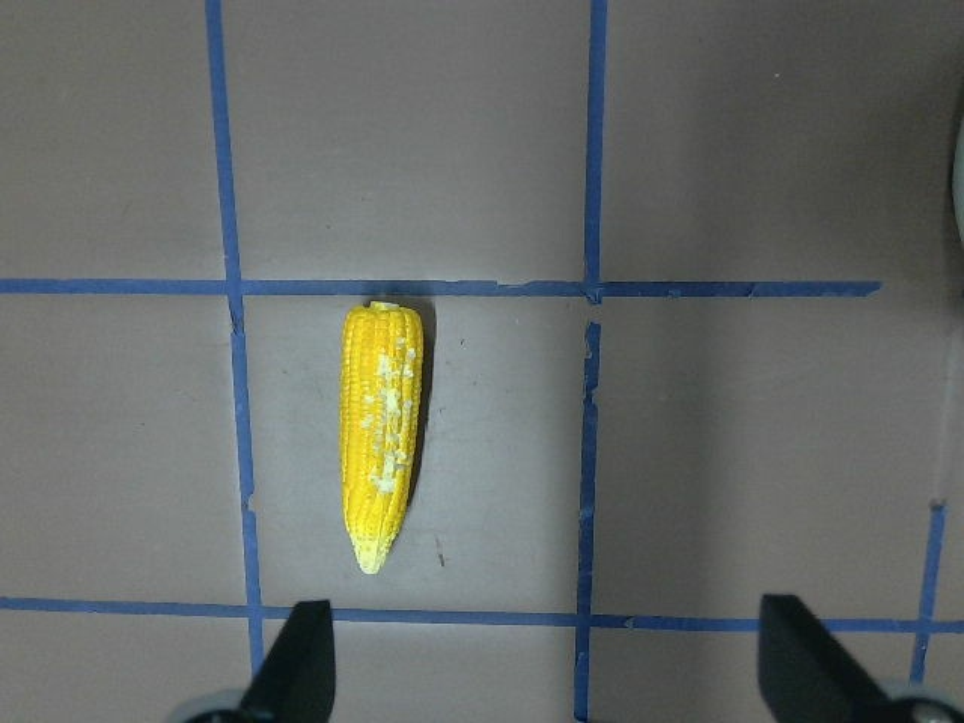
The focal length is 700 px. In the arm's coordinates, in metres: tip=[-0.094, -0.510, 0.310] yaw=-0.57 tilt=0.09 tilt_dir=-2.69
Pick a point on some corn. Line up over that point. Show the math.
Corn: pixel (383, 332)
Spot straight below the gripper: (527, 363)
Offset right in the image ≈ -0.089 m
Offset up in the image ≈ 0.027 m
Image right, in the arm's axes = (cos(yaw), sin(yaw)) = (cos(-0.57), sin(-0.57)) = (0.842, -0.540)
Image up, in the arm's axes = (-sin(yaw), cos(yaw)) = (0.540, 0.842)
Move = offset right · image right + offset up · image up = -0.089 · (0.842, -0.540) + 0.027 · (0.540, 0.842) = (-0.060, 0.071) m
Target = tip + move = (-0.094, -0.510) + (-0.060, 0.071) = (-0.154, -0.439) m
Length of the move = √((-0.060)² + 0.071²) = 0.093 m
Already lined up (within 0.02 m)? 0.093 ≥ 0.02, so no
